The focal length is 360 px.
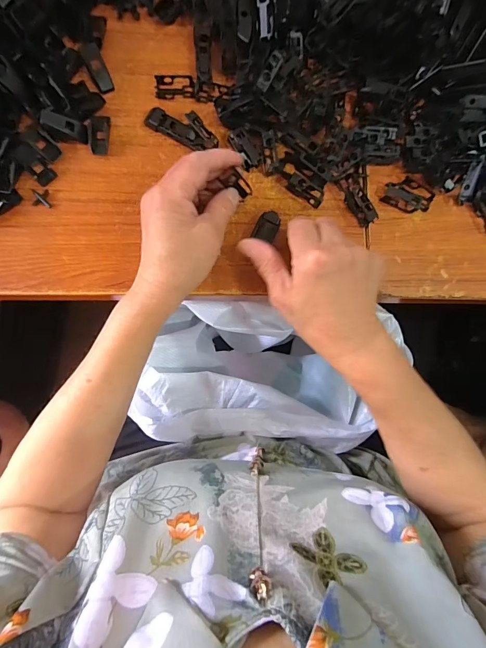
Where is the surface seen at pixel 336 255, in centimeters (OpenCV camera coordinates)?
(7.1, -5.2, 27.6)

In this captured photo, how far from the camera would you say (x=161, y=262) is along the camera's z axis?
0.958ft

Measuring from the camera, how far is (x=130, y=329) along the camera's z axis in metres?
0.299

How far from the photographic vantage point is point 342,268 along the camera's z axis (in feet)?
0.908

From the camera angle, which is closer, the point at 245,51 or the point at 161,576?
the point at 161,576

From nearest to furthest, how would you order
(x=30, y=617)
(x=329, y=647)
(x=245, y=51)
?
(x=329, y=647) → (x=30, y=617) → (x=245, y=51)

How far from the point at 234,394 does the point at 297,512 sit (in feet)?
0.670

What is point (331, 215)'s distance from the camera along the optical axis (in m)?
0.377

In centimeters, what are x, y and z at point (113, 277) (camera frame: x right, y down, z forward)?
(-12.3, -4.4, 34.6)

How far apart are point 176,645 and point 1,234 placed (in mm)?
347

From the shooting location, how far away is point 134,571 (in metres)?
0.212

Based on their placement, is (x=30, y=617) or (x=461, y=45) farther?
(x=461, y=45)

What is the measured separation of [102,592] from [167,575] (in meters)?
0.035

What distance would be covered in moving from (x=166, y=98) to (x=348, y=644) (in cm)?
44.6

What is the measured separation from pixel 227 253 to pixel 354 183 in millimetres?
153

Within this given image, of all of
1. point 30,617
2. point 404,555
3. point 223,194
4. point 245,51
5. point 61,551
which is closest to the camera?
point 30,617

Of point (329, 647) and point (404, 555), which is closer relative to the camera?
point (329, 647)

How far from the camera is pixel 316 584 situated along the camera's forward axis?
0.199m

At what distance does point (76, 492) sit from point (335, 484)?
213 millimetres

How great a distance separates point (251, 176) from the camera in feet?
1.215

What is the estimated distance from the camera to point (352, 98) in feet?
1.298

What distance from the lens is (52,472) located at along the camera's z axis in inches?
11.39

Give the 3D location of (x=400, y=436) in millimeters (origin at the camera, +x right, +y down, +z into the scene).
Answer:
(137, 98, 318)
